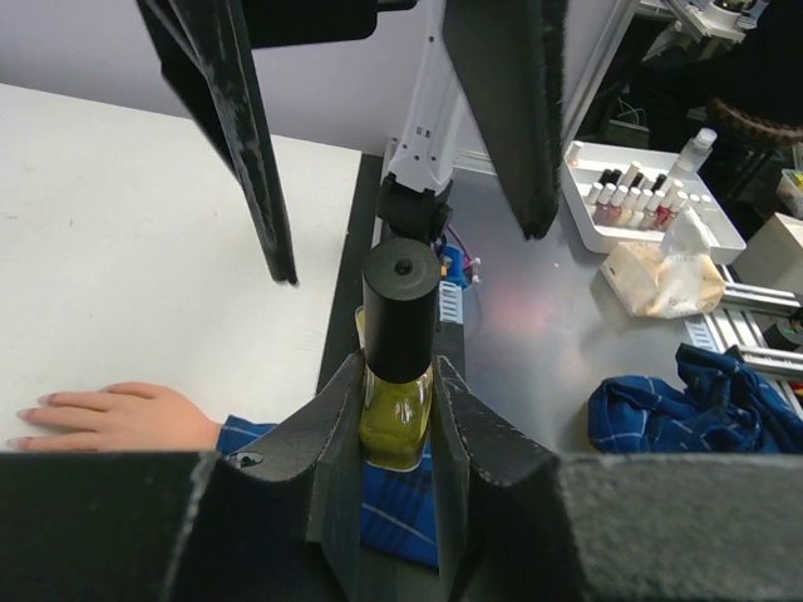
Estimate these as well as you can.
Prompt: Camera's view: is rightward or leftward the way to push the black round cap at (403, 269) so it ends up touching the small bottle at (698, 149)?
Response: rightward

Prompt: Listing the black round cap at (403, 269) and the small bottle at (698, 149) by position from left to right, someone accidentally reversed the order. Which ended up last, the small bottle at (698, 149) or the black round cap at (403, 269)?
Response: the black round cap

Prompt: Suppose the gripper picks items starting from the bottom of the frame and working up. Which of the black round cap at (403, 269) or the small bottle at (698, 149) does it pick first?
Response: the black round cap

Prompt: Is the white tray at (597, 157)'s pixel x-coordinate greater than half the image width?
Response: yes

